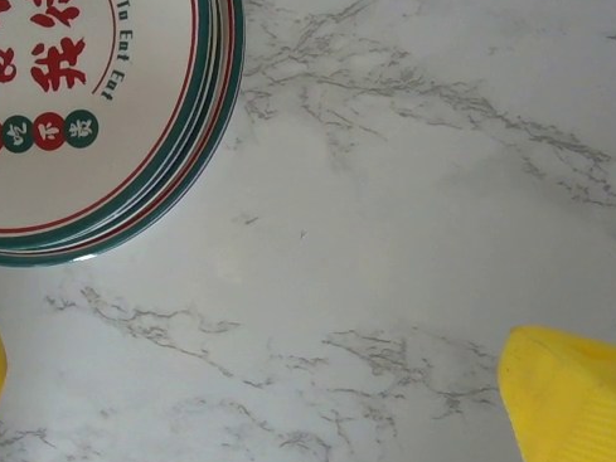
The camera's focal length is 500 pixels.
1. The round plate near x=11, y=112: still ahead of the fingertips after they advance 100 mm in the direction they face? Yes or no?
Yes
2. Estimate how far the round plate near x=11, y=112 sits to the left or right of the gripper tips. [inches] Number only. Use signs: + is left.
4.2
